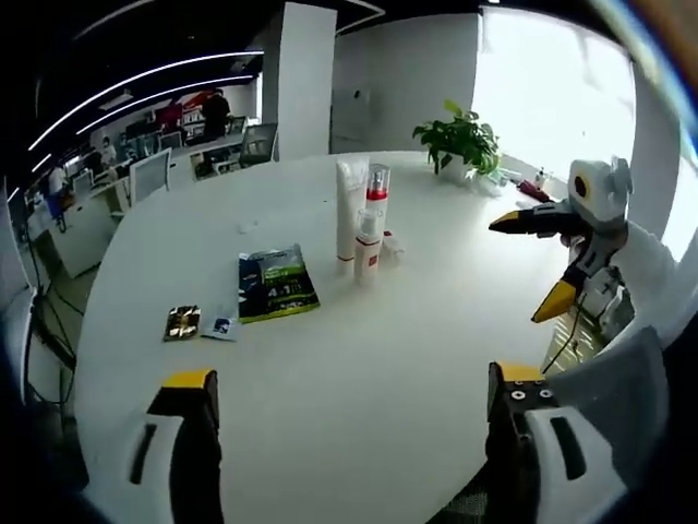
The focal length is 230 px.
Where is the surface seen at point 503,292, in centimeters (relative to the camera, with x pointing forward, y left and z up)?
(36.1, -28.1, -5.6)

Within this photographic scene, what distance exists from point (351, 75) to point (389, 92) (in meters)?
0.829

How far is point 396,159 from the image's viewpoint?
1135 millimetres

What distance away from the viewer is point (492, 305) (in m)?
0.335

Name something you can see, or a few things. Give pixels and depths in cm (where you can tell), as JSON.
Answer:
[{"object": "green sachet", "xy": [277, 284], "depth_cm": 34.7}, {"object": "tabletop", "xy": [360, 371], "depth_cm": 24.6}, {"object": "window", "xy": [551, 87]}]

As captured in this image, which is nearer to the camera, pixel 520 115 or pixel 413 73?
pixel 520 115

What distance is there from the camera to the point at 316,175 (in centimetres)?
81.5

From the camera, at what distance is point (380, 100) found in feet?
8.349

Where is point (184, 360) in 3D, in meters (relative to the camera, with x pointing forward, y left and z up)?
(0.222, 0.221, -0.130)

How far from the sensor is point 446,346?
0.274m

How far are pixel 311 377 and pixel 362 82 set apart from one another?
11.816 ft

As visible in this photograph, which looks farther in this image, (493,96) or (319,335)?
(493,96)

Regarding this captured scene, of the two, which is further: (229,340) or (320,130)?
(320,130)

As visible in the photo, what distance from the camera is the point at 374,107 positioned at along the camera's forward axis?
265.3 cm

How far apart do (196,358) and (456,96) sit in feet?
9.245

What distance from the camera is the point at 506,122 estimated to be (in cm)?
159.8

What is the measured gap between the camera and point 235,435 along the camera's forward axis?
16.6 cm

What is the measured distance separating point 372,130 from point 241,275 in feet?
10.383
